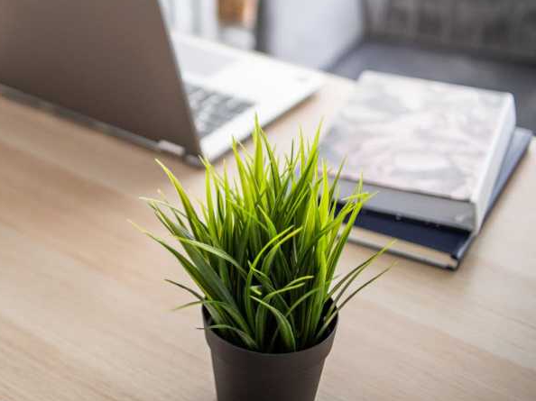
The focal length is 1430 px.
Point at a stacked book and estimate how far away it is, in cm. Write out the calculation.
Pixel: (425, 162)
Endpoints: (347, 103), (488, 211)
Size in the image = sqrt((488 - 347)^2 + (211 - 103)^2) = 178 px
True size ≈ 18.1 cm
Depth = focal length * true size / size in the image = 1430 * 18.1 / 178 = 145.4 cm
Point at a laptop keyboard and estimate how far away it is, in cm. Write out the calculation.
Pixel: (213, 107)
Endpoints: (189, 104), (254, 105)
Size in the image = sqrt((254 - 189)^2 + (105 - 104)^2) = 65 px
True size ≈ 7.1 cm
Depth = focal length * true size / size in the image = 1430 * 7.1 / 65 = 156.2 cm
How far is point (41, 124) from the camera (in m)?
1.612
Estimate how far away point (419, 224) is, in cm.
141.0
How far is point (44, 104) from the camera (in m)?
1.647
